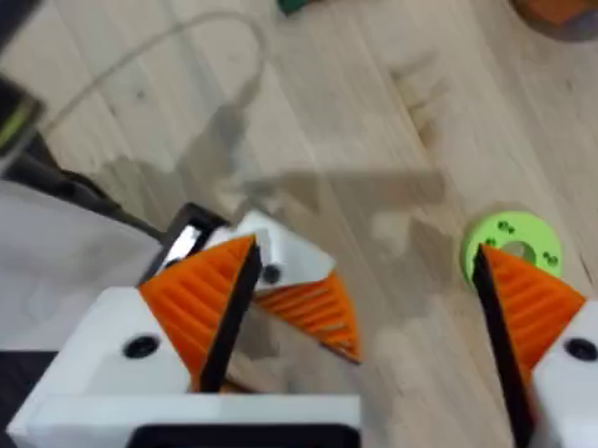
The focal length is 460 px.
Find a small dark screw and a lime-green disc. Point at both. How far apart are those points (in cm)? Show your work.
Small dark screw: pixel (578, 345), depth ≈ 10.8 cm
Lime-green disc: pixel (511, 231), depth ≈ 40.9 cm
Difference in the image plane ≈ 9.0 cm
Depth difference = 40.9 - 10.8 = 30.1 cm
Total distance = √(difference in the image plane² + depth difference²) = √(9.0² + 30.1²) = 31.4 cm
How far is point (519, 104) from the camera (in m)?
0.417
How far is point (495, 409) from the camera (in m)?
0.437
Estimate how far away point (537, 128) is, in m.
0.420
